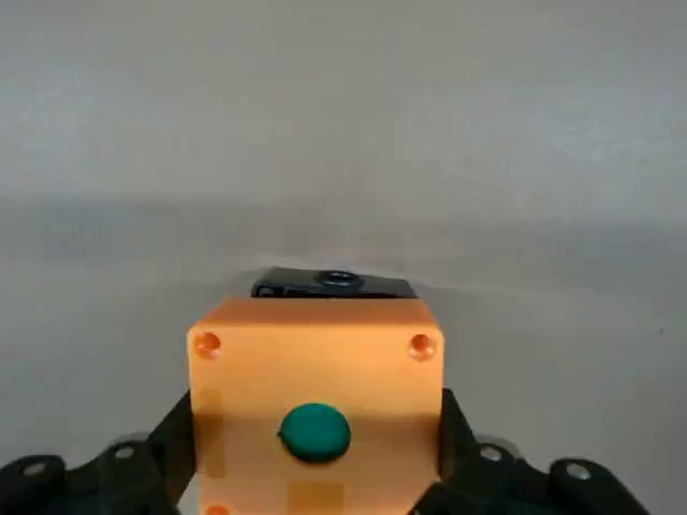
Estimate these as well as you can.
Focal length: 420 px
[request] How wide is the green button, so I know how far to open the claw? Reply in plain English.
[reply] My estimate is 22 millimeters.
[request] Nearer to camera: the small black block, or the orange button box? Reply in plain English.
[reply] The orange button box is nearer the lens.
